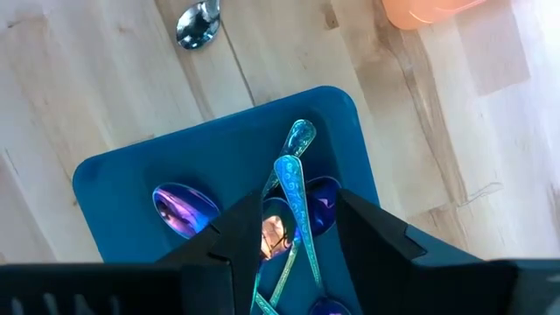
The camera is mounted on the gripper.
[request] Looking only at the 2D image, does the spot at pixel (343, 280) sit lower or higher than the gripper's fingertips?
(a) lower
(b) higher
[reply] a
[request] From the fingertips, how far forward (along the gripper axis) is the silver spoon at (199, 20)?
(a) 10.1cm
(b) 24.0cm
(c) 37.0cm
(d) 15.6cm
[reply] d
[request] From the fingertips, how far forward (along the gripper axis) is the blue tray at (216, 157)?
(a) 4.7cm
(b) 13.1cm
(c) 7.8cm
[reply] b
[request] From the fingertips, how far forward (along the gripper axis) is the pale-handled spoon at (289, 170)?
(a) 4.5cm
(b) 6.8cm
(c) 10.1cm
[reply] c
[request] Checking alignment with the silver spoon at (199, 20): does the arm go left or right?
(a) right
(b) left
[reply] b
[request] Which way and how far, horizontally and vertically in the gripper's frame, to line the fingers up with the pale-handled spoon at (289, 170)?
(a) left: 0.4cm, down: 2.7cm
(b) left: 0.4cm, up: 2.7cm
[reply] a
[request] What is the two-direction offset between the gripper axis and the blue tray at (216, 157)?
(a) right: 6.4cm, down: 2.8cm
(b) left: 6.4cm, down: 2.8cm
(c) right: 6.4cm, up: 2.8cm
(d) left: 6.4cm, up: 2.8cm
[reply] b
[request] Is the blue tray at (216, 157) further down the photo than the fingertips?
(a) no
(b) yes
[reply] a
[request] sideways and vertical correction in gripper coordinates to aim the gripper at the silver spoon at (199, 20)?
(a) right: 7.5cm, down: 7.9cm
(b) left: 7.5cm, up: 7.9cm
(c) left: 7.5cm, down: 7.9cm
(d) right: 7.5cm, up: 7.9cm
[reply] b
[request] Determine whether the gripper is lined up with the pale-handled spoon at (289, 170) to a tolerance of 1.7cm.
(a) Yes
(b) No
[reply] b
